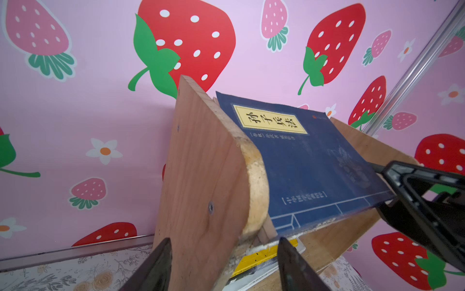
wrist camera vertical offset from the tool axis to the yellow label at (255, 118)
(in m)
0.044 m up
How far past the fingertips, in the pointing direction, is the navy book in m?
~0.050 m
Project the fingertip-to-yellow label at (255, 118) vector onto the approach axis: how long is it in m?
~0.096 m
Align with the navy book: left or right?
Right
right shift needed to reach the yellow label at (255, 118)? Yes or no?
Yes
